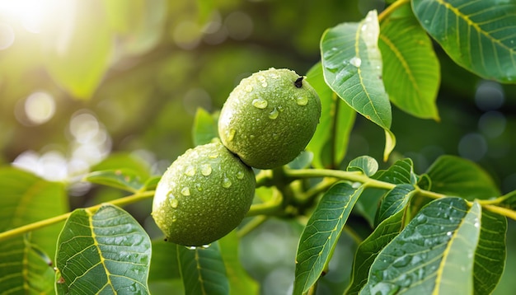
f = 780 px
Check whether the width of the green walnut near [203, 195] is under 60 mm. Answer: Yes
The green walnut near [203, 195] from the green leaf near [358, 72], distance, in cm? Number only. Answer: 8.9
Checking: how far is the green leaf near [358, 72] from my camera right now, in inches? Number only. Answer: 13.8
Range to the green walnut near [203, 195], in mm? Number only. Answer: 342
